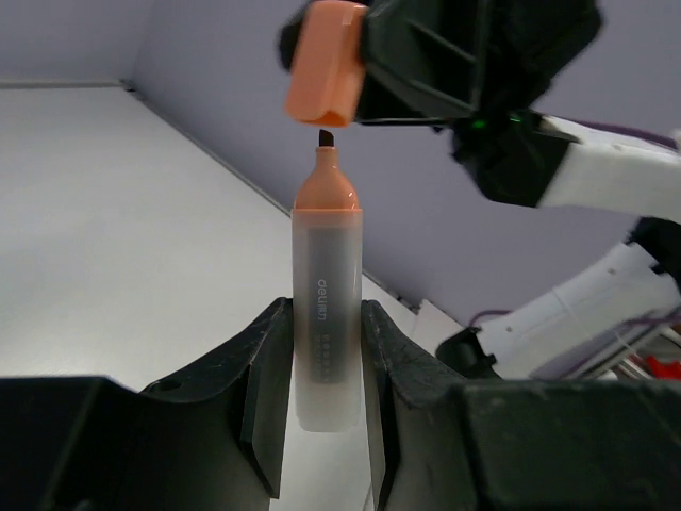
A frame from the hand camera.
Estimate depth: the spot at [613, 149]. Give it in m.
0.307
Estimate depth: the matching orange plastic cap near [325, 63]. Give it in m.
0.130
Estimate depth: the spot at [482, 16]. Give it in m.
0.189
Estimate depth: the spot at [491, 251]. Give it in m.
0.743
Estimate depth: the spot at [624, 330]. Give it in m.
0.700
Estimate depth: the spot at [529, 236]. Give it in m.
0.713
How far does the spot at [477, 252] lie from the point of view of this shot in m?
0.751
